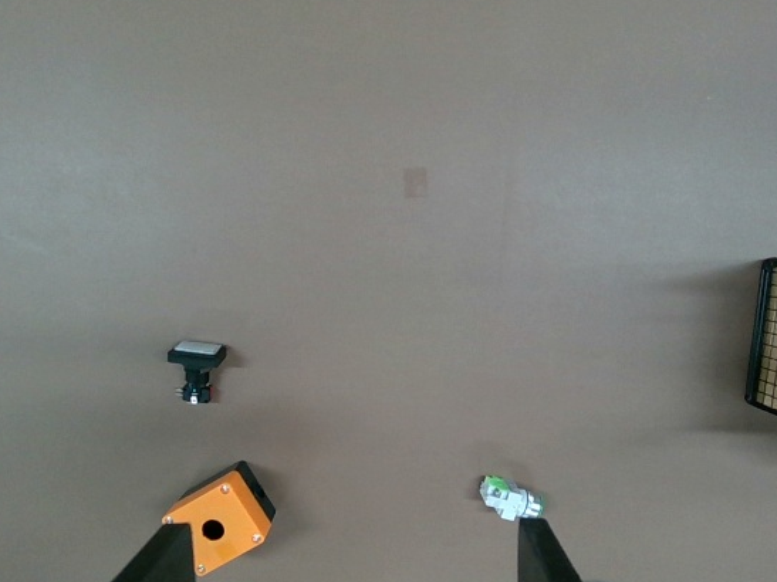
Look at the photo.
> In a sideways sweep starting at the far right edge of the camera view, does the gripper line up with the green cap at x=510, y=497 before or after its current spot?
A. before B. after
A
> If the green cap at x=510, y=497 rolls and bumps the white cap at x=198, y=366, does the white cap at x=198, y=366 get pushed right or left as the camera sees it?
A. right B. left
B
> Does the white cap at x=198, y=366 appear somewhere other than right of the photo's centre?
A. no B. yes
B
